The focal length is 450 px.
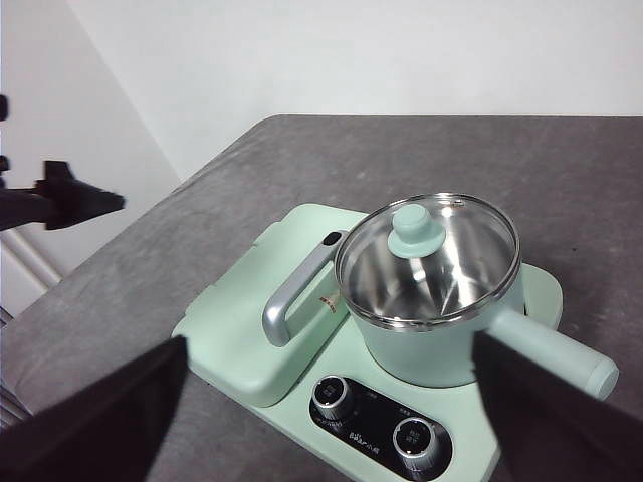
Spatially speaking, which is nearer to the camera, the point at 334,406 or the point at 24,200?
the point at 24,200

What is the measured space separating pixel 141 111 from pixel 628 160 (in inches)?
56.04

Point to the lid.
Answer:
(427, 257)

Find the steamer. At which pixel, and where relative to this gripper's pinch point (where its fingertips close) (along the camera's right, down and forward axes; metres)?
(442, 355), offset (0.088, 0.062, 0.234)

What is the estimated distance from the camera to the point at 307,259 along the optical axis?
461mm

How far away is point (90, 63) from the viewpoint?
135.4cm

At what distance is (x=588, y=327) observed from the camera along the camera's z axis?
1.450 feet

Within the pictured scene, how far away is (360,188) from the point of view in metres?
0.757

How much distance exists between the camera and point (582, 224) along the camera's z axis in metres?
0.542

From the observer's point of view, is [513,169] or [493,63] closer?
[513,169]

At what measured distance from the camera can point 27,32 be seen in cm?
121.9

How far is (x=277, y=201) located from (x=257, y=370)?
434 mm

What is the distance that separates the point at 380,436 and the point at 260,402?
119mm

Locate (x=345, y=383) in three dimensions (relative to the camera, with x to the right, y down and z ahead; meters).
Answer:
(0.014, 0.126, 0.399)

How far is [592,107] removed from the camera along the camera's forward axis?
2.259 feet

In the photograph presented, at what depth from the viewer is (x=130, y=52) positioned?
1333mm

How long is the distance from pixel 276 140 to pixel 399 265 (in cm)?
70.4

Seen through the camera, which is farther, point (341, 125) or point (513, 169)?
point (341, 125)

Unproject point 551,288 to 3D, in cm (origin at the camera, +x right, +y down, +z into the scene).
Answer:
(20.7, 4.6, 42.5)
